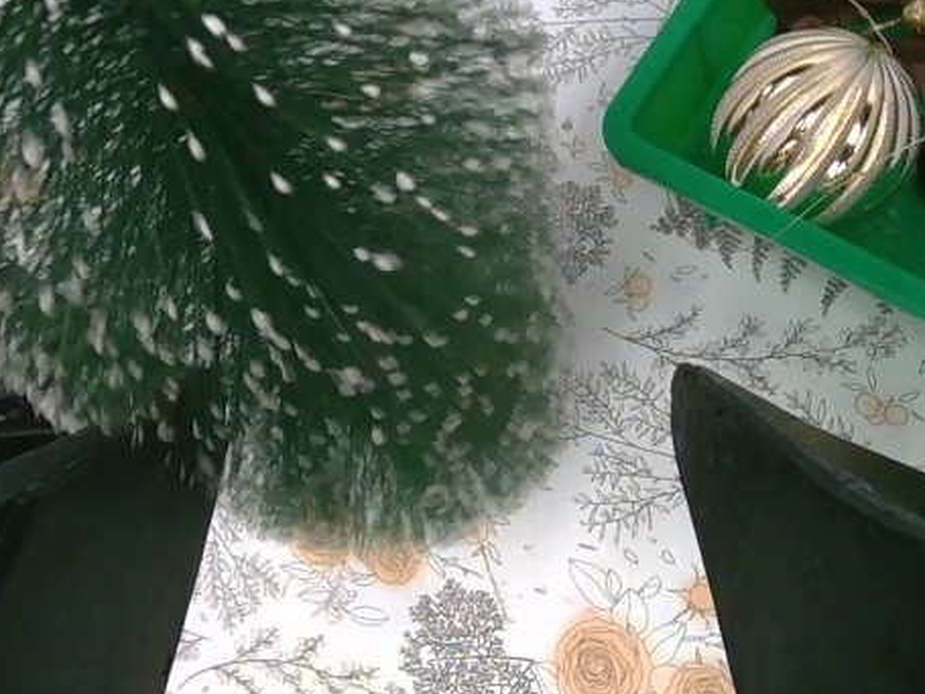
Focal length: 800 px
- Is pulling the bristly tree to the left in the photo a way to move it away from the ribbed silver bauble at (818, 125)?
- yes
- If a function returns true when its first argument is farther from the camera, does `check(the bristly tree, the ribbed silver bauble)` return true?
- no
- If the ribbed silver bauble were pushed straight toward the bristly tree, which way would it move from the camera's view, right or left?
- left
